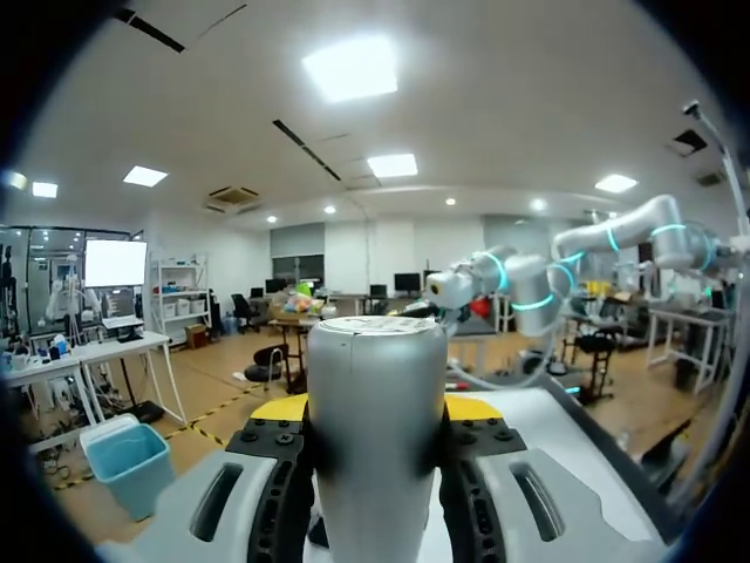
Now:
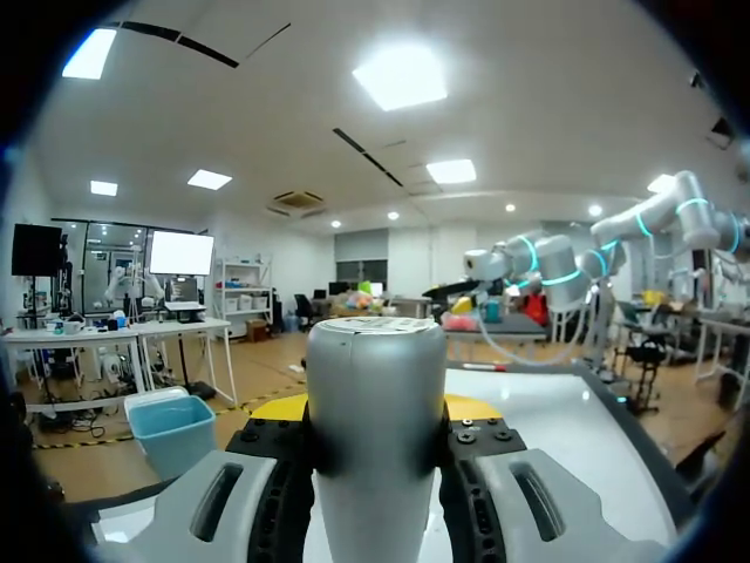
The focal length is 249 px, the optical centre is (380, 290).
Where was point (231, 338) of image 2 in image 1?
[171, 347]
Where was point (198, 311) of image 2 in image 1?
[136, 326]
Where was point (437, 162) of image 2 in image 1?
[379, 156]
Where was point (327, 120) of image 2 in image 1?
[269, 112]
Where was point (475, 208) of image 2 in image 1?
[414, 202]
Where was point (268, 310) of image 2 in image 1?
[207, 313]
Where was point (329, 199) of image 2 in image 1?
[265, 194]
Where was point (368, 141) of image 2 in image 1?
[309, 134]
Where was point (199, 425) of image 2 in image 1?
[156, 458]
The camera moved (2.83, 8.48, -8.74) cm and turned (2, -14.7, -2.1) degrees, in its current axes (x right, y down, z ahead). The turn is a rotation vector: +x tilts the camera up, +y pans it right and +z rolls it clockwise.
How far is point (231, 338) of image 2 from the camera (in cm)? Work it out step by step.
In image 1: (171, 347)
Lens distortion: too large to triangulate
Estimated depth: about 397.1 cm
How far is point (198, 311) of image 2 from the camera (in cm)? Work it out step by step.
In image 1: (136, 326)
Lens distortion: too large to triangulate
Estimated depth: about 168.4 cm
